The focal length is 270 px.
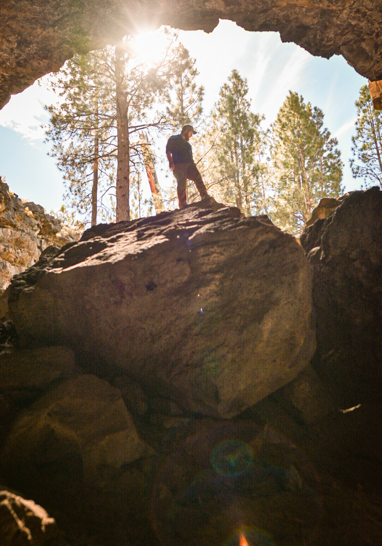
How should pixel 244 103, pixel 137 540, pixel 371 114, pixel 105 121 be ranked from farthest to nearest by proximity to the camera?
pixel 371 114 → pixel 244 103 → pixel 105 121 → pixel 137 540

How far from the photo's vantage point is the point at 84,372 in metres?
3.55

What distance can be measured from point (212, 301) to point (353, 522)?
7.79 feet

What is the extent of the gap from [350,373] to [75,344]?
3.81 metres

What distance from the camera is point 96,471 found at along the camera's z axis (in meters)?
2.63

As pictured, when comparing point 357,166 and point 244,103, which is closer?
point 244,103

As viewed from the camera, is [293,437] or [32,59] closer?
[293,437]

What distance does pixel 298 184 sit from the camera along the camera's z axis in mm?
20484

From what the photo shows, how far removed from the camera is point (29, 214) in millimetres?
11828

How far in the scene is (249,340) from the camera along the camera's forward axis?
121 inches

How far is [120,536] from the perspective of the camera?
87.1 inches

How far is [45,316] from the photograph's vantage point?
339 centimetres

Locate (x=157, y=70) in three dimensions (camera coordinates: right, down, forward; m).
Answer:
(-1.14, -6.87, 9.14)

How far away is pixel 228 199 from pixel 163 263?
42.1ft

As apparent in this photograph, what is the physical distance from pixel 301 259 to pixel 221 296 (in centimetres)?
114

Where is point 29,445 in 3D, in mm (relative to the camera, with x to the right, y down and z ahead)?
(-1528, 1631, 2555)

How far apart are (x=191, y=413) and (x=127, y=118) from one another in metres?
9.78

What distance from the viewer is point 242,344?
306cm

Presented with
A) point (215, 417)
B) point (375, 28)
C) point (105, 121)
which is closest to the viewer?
point (215, 417)

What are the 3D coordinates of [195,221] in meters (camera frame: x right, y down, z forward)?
(0.06, -0.72, 3.82)

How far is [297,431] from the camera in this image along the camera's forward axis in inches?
134

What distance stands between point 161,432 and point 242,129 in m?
16.3

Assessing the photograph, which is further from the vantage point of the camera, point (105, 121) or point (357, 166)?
point (357, 166)
